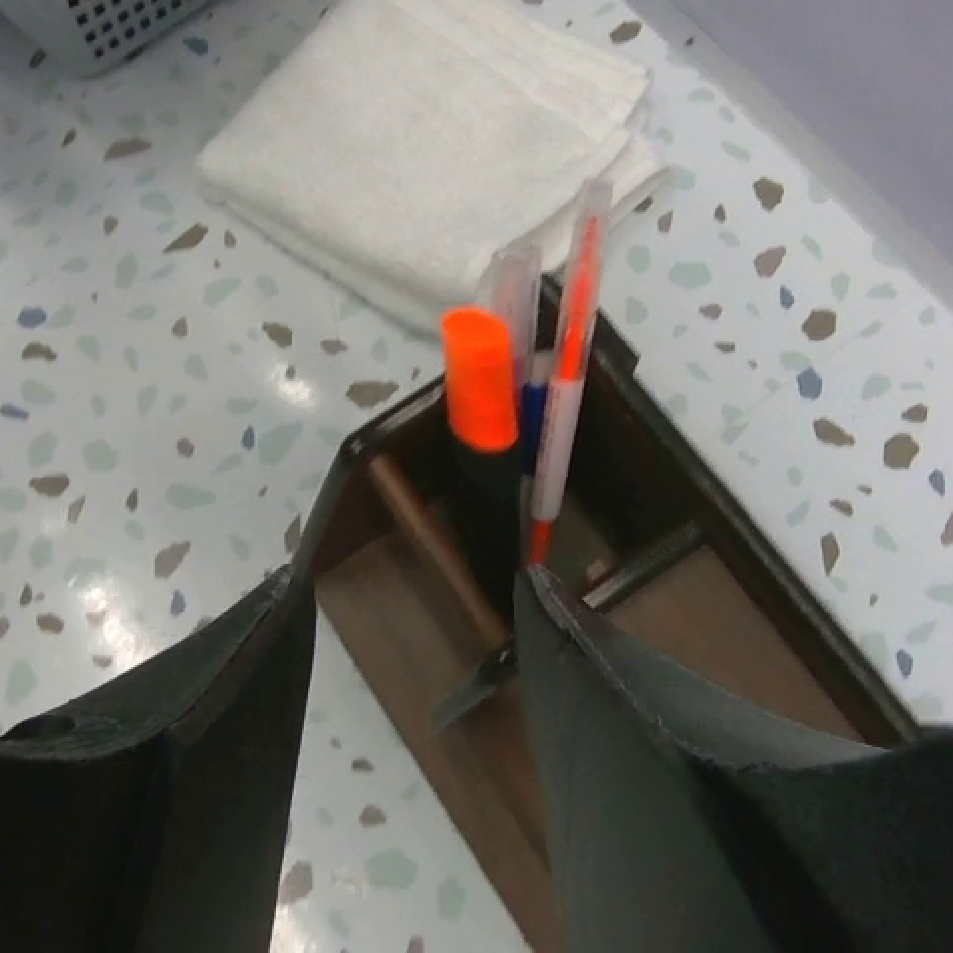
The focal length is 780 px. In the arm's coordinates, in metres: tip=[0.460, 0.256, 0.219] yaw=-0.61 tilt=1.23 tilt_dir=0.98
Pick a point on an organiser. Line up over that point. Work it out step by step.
Organiser: pixel (656, 541)
Going straight down, the gripper lands at: (440, 678)
Gap right in the image: about 0.063 m
Gap up in the image: about 0.027 m
Image right, in the arm's axes = (cos(yaw), sin(yaw)) = (cos(-0.61), sin(-0.61)) = (0.820, -0.573)
Image up, in the arm's axes = (-sin(yaw), cos(yaw)) = (0.573, 0.820)
Move = gap right * image right + gap up * image up = 0.063 * (0.820, -0.573) + 0.027 * (0.573, 0.820) = (0.067, -0.014) m
Goal = tip + move = (0.460, 0.256) + (0.067, -0.014) = (0.527, 0.242) m
Distance to move = sqrt(0.067^2 + (-0.014)^2) = 0.068 m
Lined up before the move (within 0.02 m)? 0.068 >= 0.02, so no
